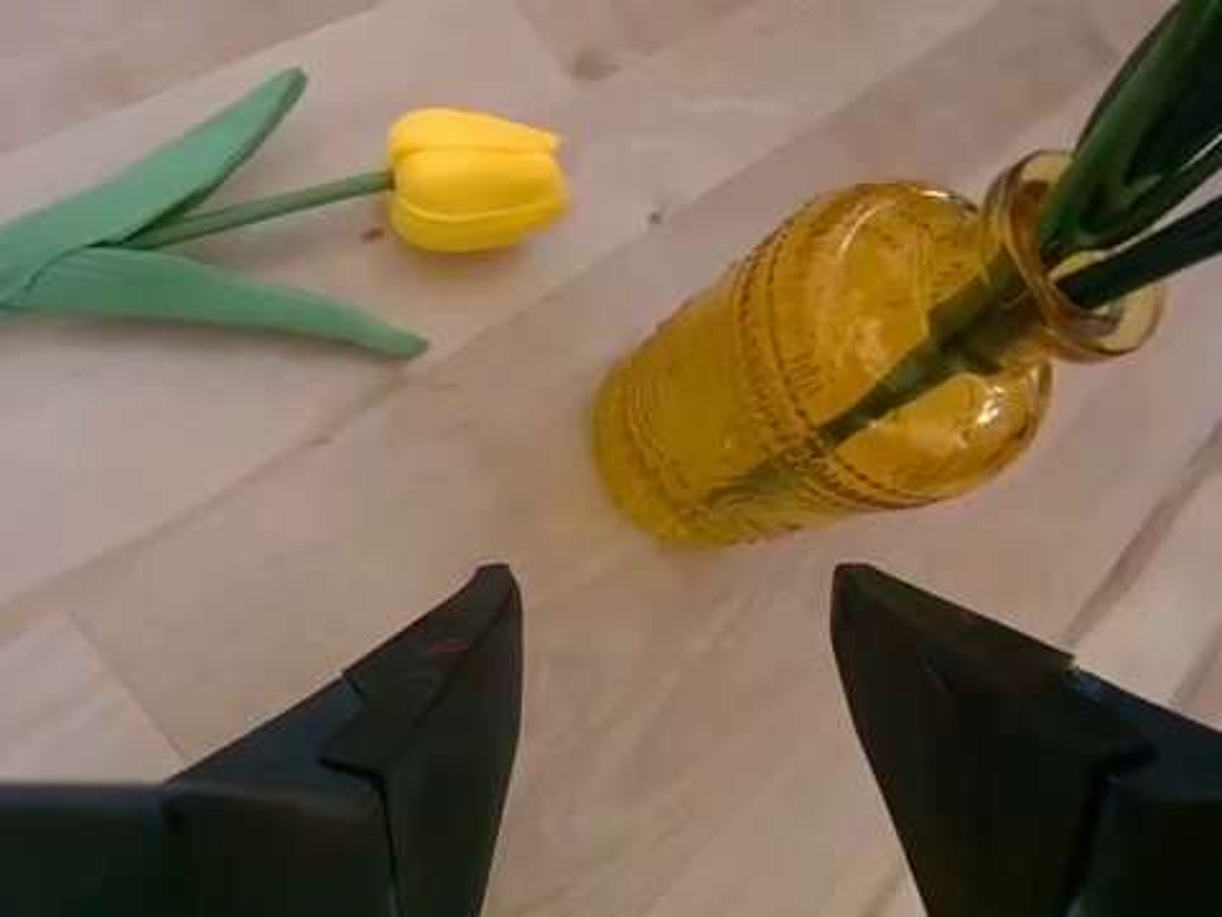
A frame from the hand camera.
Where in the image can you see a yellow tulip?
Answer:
(469, 179)
